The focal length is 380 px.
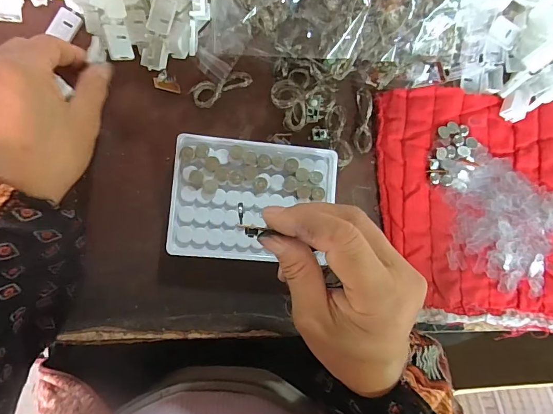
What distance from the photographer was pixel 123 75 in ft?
1.023

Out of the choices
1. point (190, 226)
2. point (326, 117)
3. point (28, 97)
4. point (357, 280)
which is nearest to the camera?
point (357, 280)

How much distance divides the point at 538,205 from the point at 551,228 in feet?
0.082

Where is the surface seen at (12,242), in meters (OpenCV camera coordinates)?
(-0.157, 0.021, 0.219)

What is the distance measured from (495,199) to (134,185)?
0.324 meters

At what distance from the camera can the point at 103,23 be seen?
293 mm

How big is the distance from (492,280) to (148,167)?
0.325 metres

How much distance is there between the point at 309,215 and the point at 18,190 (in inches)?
6.80

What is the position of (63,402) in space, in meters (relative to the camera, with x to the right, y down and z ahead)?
(-0.194, 0.178, 0.339)

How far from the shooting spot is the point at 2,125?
0.716 ft

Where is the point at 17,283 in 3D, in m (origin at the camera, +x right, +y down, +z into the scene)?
(-0.161, 0.048, 0.230)

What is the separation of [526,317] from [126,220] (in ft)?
1.221

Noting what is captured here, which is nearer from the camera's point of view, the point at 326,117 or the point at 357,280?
the point at 357,280

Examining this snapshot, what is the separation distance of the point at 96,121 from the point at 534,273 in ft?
1.304

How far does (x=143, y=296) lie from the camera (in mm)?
309

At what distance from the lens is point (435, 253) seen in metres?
0.356

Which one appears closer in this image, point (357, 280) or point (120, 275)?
point (357, 280)

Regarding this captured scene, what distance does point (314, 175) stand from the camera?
311 mm

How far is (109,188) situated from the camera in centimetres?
30.7

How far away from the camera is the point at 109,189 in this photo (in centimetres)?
30.7

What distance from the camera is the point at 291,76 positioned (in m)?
0.343

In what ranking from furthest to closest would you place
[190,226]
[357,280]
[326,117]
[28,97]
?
[326,117]
[190,226]
[28,97]
[357,280]
